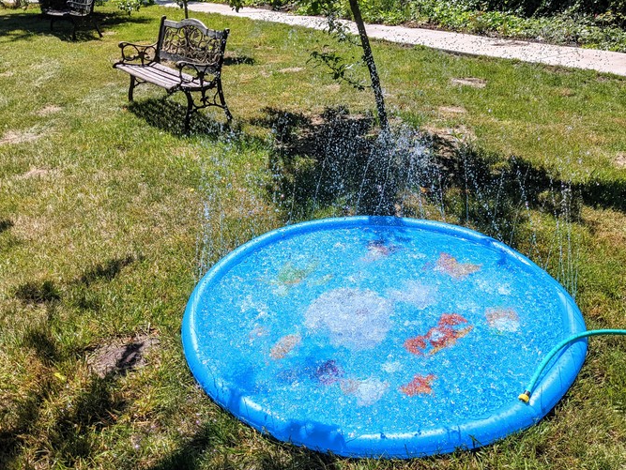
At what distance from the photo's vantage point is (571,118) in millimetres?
5925

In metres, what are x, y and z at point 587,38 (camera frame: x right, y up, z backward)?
(4.51, 3.22, -8.94)

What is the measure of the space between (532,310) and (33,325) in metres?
2.79

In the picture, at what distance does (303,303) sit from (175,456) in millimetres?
1170

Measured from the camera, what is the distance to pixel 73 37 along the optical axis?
432 inches

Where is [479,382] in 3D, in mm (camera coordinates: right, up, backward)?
(806, -714, -2679)

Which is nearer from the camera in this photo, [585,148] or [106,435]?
[106,435]

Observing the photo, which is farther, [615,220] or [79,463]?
[615,220]

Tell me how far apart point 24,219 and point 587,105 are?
586 cm

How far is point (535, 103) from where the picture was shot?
20.9 feet

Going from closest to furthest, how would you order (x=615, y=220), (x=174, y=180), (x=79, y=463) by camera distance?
(x=79, y=463), (x=615, y=220), (x=174, y=180)

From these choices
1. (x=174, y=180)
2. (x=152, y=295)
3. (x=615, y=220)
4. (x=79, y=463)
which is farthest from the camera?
(x=174, y=180)

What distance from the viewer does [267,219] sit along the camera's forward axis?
4.20 metres

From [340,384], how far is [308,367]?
0.20 m

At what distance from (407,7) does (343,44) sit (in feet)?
10.3

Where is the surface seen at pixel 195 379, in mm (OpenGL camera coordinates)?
(-574, -708, -2752)

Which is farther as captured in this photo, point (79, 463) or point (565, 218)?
point (565, 218)

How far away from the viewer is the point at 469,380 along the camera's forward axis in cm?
269

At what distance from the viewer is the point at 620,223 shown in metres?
3.95

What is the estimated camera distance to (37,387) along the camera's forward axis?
8.89 ft

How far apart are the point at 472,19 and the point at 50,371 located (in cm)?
1018

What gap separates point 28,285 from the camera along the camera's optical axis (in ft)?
11.4

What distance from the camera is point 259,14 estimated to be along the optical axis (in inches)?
502
